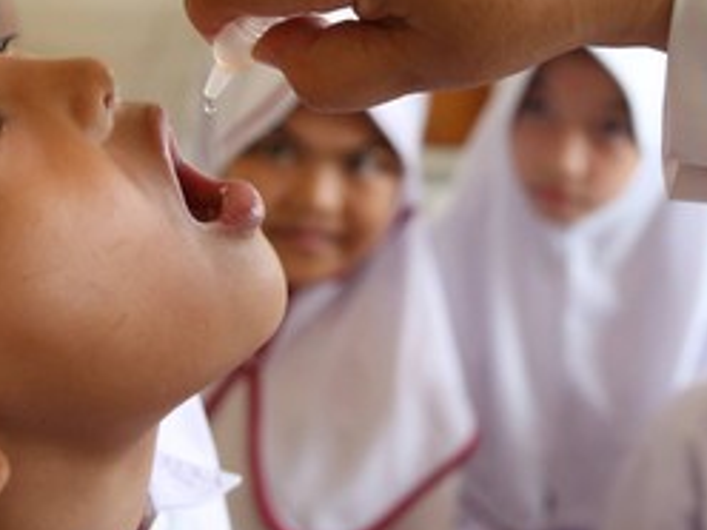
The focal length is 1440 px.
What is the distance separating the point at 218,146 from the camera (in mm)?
1514

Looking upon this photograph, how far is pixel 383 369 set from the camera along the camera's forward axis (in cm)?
149

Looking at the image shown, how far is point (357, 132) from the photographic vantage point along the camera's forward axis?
1.50m

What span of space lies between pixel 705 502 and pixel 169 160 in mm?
934

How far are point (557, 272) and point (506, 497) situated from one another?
0.93ft

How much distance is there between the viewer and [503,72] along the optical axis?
56 cm

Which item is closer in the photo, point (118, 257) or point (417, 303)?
point (118, 257)

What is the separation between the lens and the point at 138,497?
0.73 metres

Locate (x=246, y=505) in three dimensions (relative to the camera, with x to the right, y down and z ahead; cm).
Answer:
(-11, 25, 148)

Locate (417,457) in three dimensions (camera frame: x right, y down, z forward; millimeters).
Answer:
(64, 195, 1467)

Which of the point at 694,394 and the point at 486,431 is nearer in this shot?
the point at 694,394

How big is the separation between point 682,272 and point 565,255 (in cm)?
14

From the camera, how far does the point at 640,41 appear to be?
1.86ft

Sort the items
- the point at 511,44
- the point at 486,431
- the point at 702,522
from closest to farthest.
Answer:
1. the point at 511,44
2. the point at 702,522
3. the point at 486,431

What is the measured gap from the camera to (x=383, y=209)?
1.51 metres

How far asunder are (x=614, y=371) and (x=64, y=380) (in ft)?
4.21

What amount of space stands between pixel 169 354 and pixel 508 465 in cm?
118

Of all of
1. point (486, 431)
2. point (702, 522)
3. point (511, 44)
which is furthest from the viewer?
point (486, 431)

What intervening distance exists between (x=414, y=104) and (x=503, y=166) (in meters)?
0.27

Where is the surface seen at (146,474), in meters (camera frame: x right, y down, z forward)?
(-0.11, 0.11, 0.73)

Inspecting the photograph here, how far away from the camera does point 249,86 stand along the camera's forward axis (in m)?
1.47

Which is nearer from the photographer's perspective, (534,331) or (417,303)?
(417,303)

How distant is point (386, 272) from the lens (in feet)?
5.02
